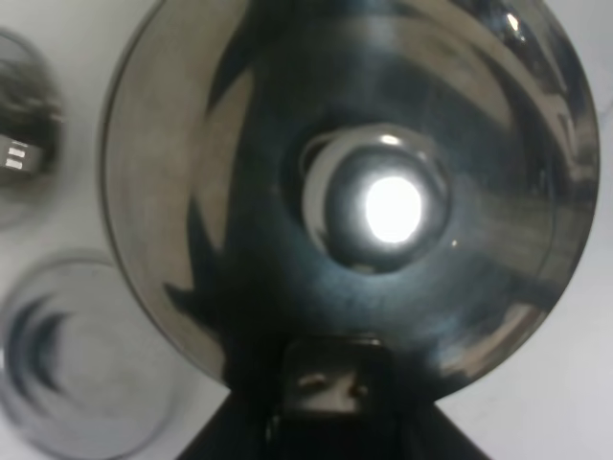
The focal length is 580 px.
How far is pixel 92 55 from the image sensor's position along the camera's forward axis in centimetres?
26.0

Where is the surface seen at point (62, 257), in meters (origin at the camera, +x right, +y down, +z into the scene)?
(-0.115, 0.014, 0.277)

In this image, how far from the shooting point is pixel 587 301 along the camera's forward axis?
0.752 feet

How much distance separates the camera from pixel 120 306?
0.270 m

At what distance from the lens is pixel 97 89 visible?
261mm

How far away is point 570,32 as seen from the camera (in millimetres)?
219

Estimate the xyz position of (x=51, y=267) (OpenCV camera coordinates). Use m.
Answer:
(-0.121, 0.019, 0.279)

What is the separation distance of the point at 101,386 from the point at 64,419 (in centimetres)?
2.7

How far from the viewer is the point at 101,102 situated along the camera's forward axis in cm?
26.1

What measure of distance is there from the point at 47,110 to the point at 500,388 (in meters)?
0.231

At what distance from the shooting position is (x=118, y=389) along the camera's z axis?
275 millimetres

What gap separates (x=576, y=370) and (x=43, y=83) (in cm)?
25.7

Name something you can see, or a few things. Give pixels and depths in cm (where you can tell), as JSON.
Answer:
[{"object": "empty saucer", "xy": [81, 369], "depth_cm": 27.9}, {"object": "round knob", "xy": [378, 206]}]

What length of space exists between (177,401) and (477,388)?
13.3 centimetres

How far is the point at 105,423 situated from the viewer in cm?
27.8
